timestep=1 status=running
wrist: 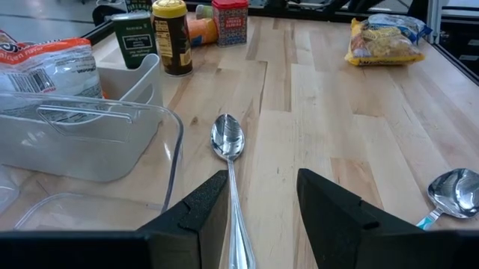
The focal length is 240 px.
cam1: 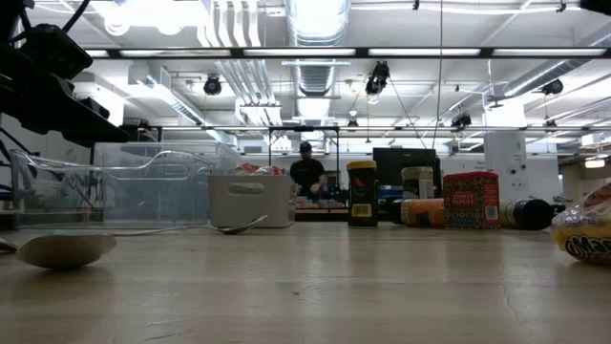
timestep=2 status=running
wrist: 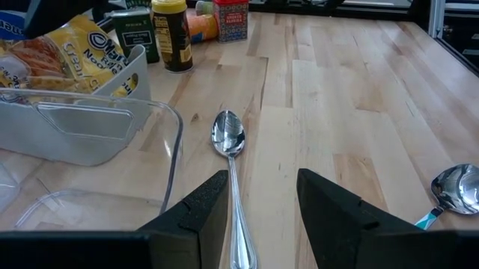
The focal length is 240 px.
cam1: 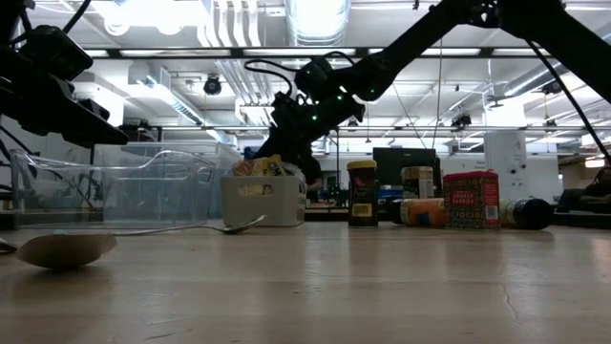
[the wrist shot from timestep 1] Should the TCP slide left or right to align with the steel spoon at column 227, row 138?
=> My answer: left.
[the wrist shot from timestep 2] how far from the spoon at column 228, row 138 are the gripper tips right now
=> It's 16.2cm.
